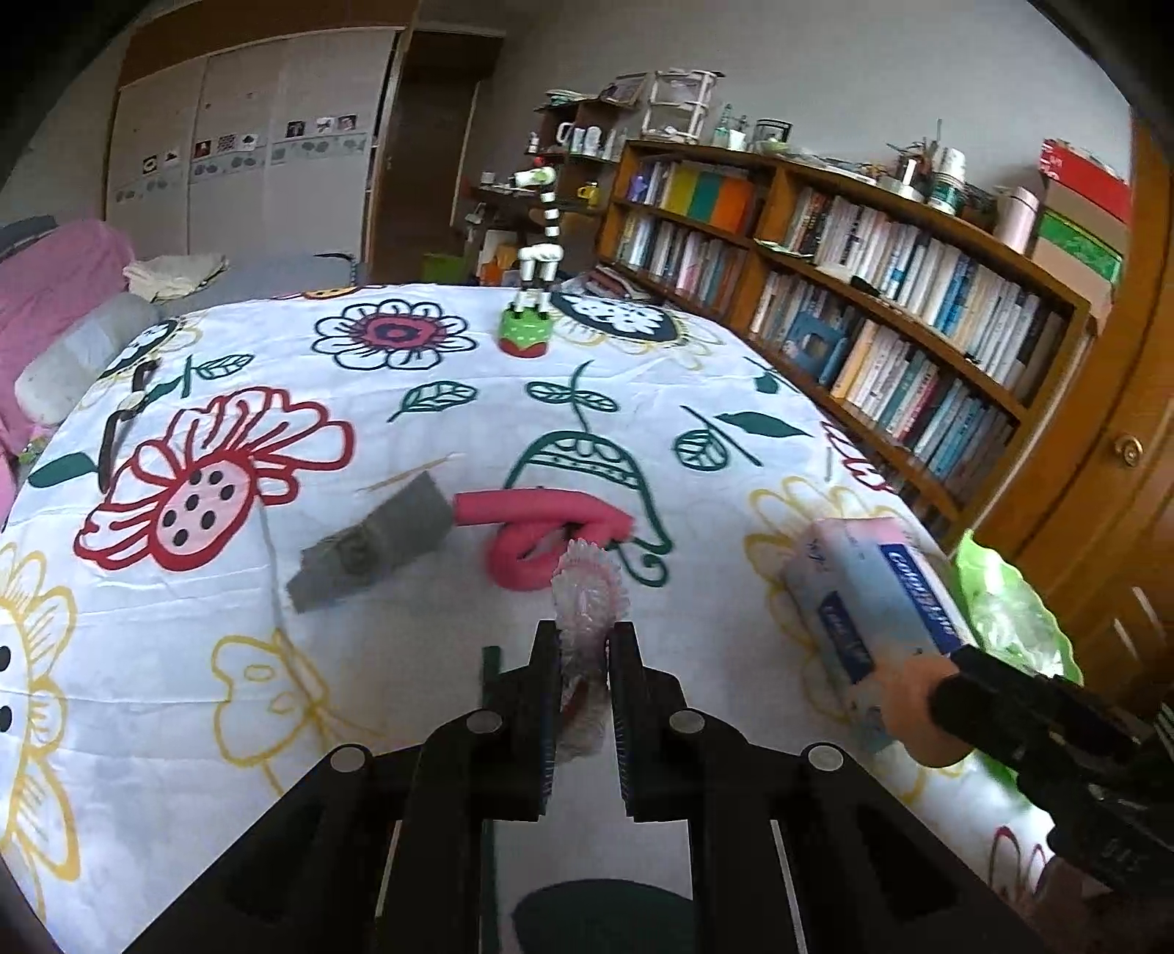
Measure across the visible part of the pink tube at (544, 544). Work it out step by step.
Physical span ~ 4.6 cm
Endpoints: (542, 488), (546, 587)
Span in pixels = sqrt((546 - 542)**2 + (587 - 488)**2) = 99 px
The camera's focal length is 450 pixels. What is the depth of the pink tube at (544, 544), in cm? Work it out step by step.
Distance from the camera = focal length * physical span / span in pixels = 450 * 4.6 / 99 = 20.9 cm
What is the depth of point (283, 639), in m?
0.152
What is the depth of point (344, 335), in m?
0.332
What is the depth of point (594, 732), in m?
0.123
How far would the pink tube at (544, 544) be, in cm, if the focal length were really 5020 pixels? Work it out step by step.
Distance from the camera = focal length * physical span / span in pixels = 5020 * 4.6 / 99 = 233.3 cm
